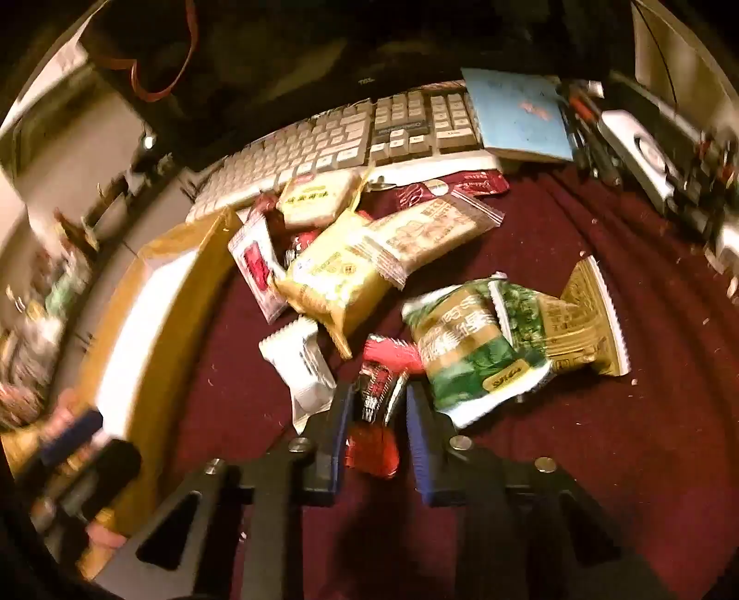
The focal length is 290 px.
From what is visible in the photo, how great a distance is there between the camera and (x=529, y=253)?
0.181 m

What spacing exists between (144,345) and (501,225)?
41.7 cm

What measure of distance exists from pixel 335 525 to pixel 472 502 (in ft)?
0.369

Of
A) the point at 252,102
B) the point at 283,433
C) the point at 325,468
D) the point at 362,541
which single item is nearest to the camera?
the point at 325,468

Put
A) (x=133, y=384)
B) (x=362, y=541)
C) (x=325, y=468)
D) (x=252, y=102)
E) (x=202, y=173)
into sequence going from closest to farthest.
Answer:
(x=325, y=468) < (x=362, y=541) < (x=133, y=384) < (x=252, y=102) < (x=202, y=173)

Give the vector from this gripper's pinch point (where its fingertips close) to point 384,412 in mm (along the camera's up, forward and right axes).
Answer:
(-7, -3, 3)

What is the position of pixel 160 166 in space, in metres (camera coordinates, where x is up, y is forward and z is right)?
(0.790, 1.021, -1.130)

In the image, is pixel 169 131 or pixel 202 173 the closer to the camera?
pixel 169 131

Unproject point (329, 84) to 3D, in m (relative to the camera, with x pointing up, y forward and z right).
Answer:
(0.317, 0.289, -0.063)

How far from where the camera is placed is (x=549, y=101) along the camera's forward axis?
18.7 centimetres

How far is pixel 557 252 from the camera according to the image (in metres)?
0.171

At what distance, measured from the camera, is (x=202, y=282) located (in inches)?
10.62

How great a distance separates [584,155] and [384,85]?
264mm

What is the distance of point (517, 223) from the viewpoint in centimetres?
19.6

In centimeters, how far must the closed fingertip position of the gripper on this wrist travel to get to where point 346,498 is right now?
6.5

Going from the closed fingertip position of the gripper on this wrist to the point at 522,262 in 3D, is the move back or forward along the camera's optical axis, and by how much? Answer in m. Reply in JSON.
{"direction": "forward", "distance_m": 0.051}

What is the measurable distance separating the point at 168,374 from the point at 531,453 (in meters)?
0.295

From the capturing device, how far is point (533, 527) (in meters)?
0.043

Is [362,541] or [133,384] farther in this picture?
[133,384]

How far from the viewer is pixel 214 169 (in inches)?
16.32

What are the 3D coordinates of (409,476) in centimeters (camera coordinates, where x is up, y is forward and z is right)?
(-8.2, 13.1, 1.8)

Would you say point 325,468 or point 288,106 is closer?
point 325,468

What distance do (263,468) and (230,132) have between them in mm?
496

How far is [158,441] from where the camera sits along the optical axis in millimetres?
188

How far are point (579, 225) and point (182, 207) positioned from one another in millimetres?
1370

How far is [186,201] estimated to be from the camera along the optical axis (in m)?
1.005

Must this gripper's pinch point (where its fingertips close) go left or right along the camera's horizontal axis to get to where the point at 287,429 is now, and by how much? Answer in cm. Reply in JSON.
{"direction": "left", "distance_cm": 5.7}
